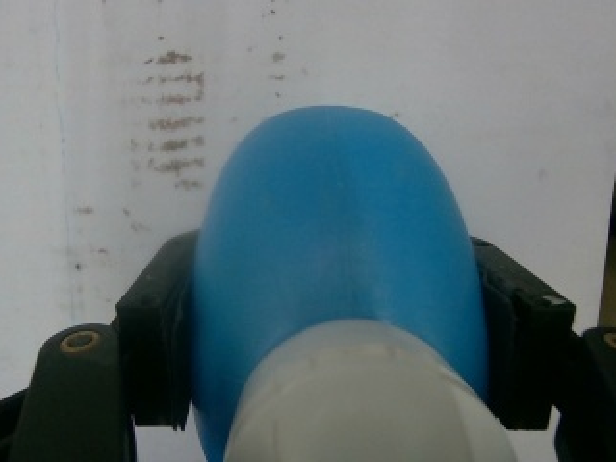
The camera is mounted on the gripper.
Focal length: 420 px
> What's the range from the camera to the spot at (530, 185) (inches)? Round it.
The depth is 9 inches.
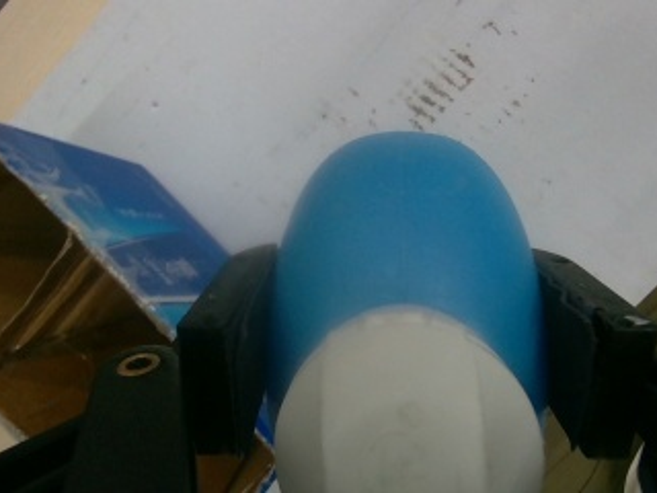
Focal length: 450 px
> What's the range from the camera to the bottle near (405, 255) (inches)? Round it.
The depth is 3 inches.
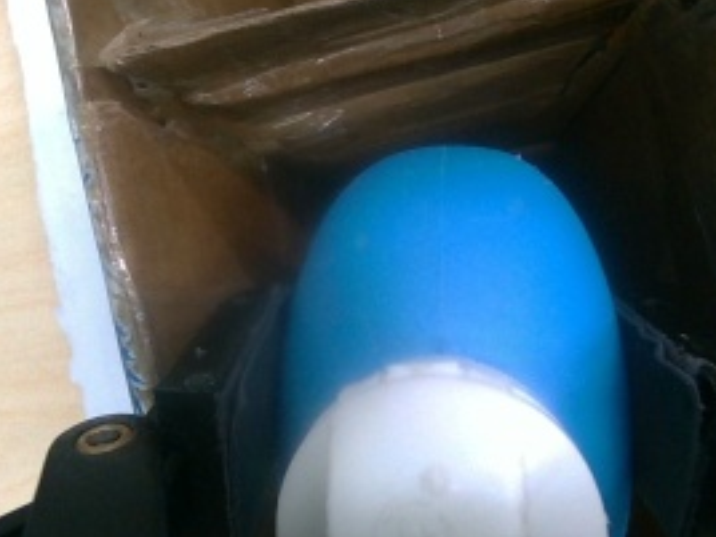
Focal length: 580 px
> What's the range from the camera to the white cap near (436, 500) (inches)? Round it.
The depth is 2 inches.
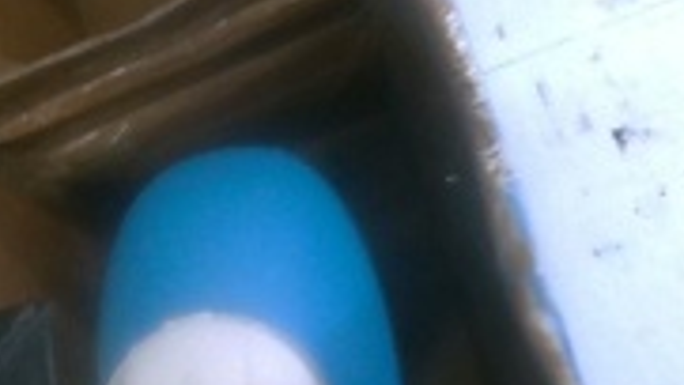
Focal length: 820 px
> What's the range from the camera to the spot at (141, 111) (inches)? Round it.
The depth is 8 inches.
